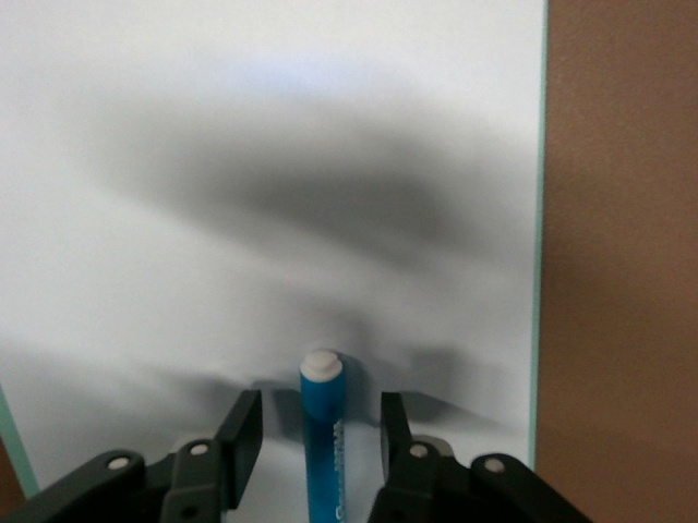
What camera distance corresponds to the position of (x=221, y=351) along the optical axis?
0.162m

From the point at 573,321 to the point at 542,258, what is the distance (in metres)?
0.028

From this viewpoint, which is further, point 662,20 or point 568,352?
point 568,352

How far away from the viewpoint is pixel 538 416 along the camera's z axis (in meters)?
0.166

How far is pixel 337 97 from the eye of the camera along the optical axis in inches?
5.28

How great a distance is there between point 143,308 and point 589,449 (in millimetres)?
185

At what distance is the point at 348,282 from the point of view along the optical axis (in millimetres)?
152

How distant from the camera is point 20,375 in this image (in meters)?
0.170

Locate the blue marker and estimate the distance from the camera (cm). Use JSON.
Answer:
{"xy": [322, 435], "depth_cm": 15.2}

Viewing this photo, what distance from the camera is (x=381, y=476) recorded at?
0.577 ft

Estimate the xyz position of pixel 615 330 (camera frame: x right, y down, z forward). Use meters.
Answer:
(0.097, 0.025, 0.154)

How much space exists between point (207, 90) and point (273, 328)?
0.279ft

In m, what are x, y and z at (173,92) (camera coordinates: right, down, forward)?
(-0.058, -0.056, 0.136)

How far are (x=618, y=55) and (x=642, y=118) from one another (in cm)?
2.1

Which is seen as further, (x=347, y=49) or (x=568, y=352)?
(x=568, y=352)

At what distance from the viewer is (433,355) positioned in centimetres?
15.9

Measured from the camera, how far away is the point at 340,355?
16.0 cm

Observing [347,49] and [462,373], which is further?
[462,373]
